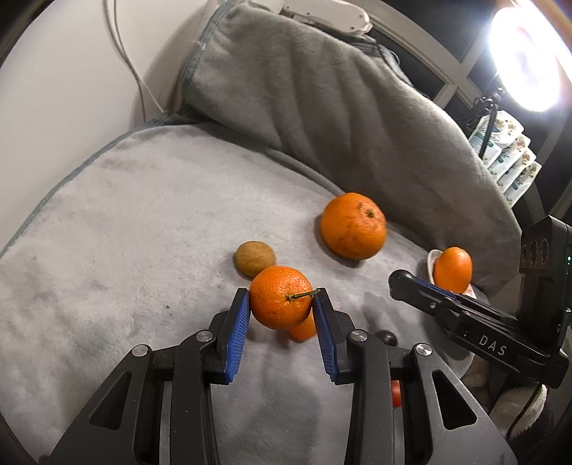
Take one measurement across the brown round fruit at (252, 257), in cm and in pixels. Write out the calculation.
True size ≈ 2.8 cm
Opposite edges: (237, 267), (270, 247)
Apparent size = √((270 - 237)² + (267 - 247)²) = 39 px
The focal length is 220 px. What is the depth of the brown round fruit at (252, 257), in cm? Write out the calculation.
Depth = focal length · true size / apparent size = 220 · 2.8 / 39 = 15.8 cm
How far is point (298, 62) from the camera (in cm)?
20.2
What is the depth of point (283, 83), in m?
0.225
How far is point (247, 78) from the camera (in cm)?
22.0
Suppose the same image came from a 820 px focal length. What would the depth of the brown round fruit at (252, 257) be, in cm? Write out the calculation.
Depth = focal length · true size / apparent size = 820 · 2.8 / 39 = 58.9 cm
